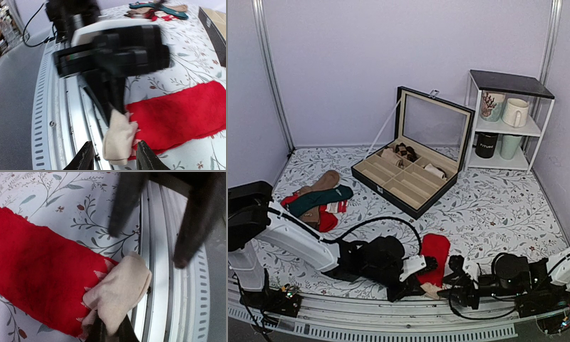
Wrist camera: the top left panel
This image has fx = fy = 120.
Sideways and up-down adjustment to point the claw at the cuff at <118, 162>? Answer: right by 0.4 cm, down by 3.4 cm
What distance is the cuff at <118, 162> from the camera at? Answer: about 11.0 cm
